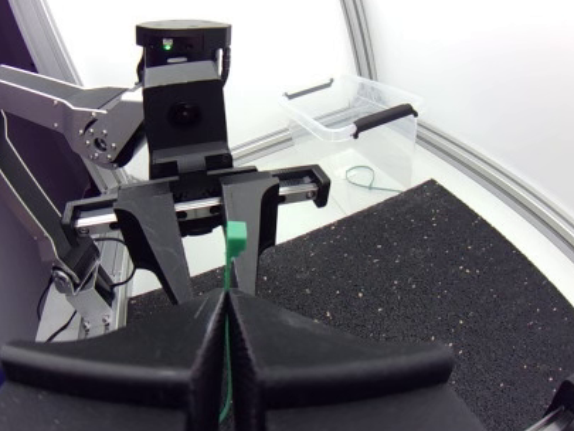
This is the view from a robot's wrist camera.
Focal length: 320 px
camera range to the spot at pixel column 308, row 209: 24 inches.
greater camera distance (the spot at pixel column 323, row 136, the spot at pixel column 186, row 33): The spot at pixel column 323, row 136.
closest to lens, the spot at pixel column 183, row 342 or the spot at pixel column 241, row 186: The spot at pixel column 183, row 342.
the spot at pixel column 58, row 299 camera distance: 21 inches.
est. distance the spot at pixel column 241, row 186 to the spot at pixel column 58, row 299: 24 inches.
spatial distance the spot at pixel column 186, row 33 to the spot at pixel column 347, row 288: 14 inches.
distance from camera to the spot at pixel column 347, row 288: 17 inches.
